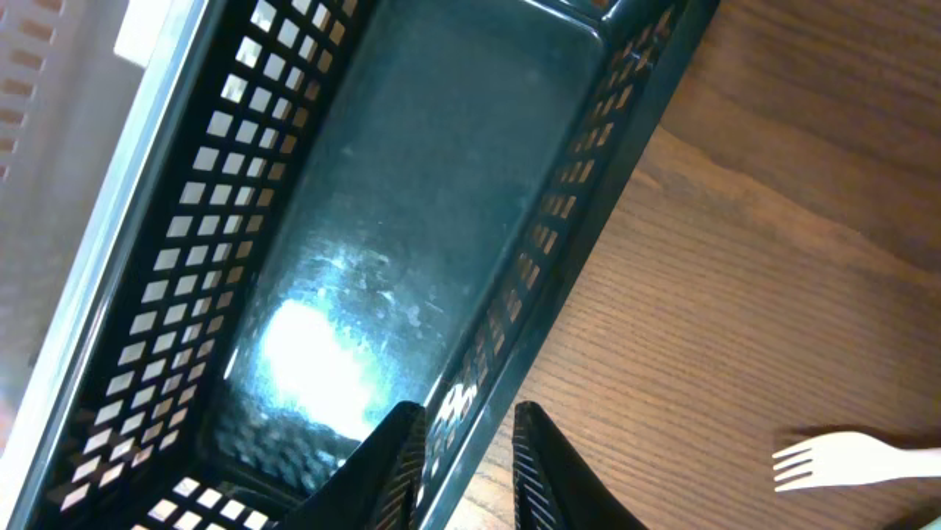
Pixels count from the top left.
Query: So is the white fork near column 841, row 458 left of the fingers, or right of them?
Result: Right.
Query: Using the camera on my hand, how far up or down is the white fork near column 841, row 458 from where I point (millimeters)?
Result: 103 mm down.
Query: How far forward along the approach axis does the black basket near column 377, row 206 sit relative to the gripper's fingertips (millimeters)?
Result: About 141 mm.
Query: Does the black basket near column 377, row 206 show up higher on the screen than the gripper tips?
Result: Yes.
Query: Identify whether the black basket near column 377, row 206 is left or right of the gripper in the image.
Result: Left.
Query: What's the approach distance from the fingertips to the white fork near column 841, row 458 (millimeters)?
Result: About 91 mm.
